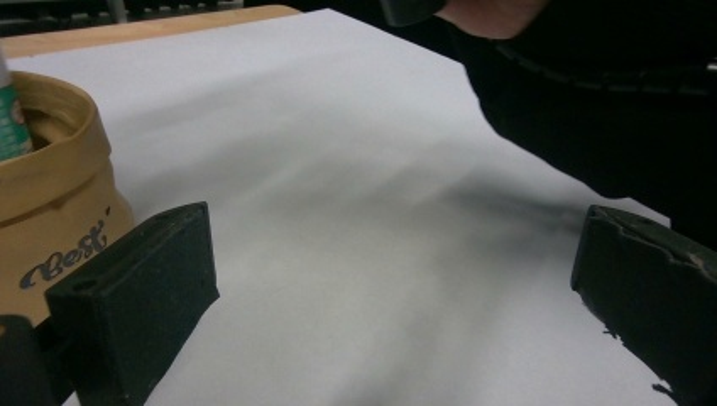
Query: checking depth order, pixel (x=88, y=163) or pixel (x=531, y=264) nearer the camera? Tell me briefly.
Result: Pixel (x=88, y=163) is closer.
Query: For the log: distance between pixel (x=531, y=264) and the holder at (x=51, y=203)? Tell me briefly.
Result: ~0.25 metres
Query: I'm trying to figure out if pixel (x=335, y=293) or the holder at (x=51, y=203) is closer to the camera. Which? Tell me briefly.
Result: The holder at (x=51, y=203) is closer.
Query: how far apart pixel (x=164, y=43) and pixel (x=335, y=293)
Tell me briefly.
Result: About 0.34 metres apart.
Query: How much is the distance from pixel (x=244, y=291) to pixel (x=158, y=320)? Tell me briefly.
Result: I'd say 0.12 metres.
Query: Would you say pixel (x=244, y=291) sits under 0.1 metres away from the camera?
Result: no
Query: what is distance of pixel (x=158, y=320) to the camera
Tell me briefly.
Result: The camera is 0.07 metres from pixel (x=158, y=320).
